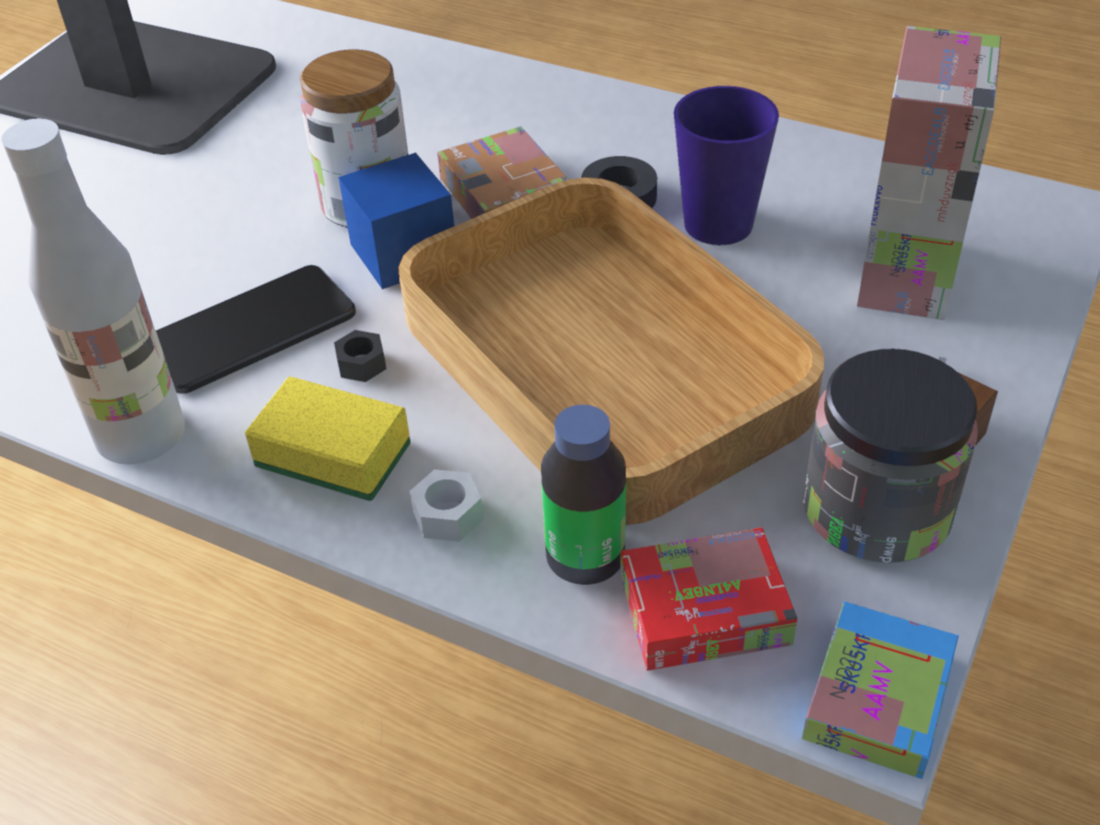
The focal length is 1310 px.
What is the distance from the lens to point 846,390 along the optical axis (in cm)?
73.5

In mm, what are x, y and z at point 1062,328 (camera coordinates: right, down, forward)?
(356, -58, 910)

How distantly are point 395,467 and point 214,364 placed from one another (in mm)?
161

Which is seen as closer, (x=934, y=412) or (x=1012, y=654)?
(x=934, y=412)

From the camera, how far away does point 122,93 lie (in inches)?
45.26

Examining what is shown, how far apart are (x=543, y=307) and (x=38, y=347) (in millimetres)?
362

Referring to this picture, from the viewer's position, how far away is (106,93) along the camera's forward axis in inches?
45.51

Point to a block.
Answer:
(393, 213)

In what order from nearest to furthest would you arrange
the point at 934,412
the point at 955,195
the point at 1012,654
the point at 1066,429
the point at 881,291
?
the point at 934,412
the point at 955,195
the point at 881,291
the point at 1012,654
the point at 1066,429

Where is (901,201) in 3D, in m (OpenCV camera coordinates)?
(0.231, -0.139, 0.862)

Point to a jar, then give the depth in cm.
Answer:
(349, 119), 94.3 cm

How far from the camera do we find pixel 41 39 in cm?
263.4

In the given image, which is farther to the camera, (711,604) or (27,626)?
(27,626)

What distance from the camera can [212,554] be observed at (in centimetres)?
167.9

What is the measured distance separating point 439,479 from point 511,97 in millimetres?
468

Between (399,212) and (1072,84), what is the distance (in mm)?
1855

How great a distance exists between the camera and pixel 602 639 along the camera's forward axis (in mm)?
741

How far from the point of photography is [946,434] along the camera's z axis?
70.9 centimetres

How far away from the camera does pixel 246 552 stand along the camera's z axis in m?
0.822
